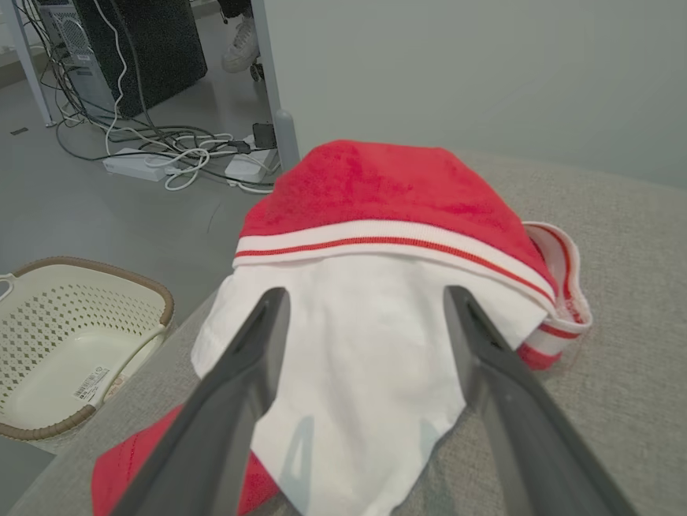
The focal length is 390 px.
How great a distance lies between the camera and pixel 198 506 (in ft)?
0.191

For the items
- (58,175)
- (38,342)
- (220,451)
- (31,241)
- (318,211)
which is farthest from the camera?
(58,175)

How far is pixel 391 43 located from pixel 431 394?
59.8 cm

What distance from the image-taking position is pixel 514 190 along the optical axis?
0.295m

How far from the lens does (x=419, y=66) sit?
59.9 cm

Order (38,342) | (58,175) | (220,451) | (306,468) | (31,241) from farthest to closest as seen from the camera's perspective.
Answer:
(58,175), (31,241), (38,342), (306,468), (220,451)

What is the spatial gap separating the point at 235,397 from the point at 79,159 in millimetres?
1505

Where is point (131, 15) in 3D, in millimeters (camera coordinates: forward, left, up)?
(1226, 650, 744)

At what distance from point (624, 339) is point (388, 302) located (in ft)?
0.413

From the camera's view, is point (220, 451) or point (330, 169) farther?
point (330, 169)

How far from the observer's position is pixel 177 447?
63mm

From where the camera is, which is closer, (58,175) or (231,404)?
(231,404)

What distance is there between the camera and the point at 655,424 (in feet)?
0.476

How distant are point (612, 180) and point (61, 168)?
4.749 ft

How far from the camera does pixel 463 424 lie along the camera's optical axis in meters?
0.158

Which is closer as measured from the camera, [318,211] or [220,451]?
[220,451]

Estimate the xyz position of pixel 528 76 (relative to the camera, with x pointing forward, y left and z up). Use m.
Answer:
(0.531, -0.263, 0.260)

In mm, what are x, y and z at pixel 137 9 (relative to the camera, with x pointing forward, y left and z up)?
(1240, 639, 770)

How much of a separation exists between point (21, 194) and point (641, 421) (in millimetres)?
1447

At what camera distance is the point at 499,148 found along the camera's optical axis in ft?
2.003

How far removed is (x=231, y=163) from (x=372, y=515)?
45.07 inches

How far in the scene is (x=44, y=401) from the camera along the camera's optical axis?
594 millimetres

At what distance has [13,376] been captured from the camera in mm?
612
